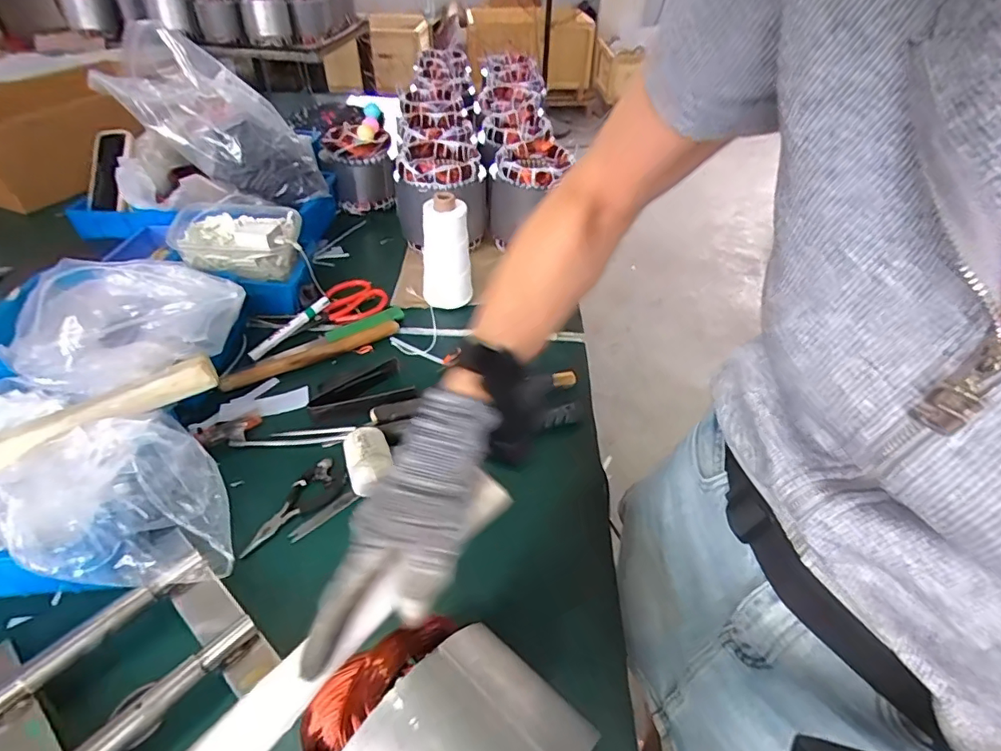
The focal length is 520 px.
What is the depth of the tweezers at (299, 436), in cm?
63.4
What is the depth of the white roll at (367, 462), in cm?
58.1
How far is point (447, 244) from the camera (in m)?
0.764
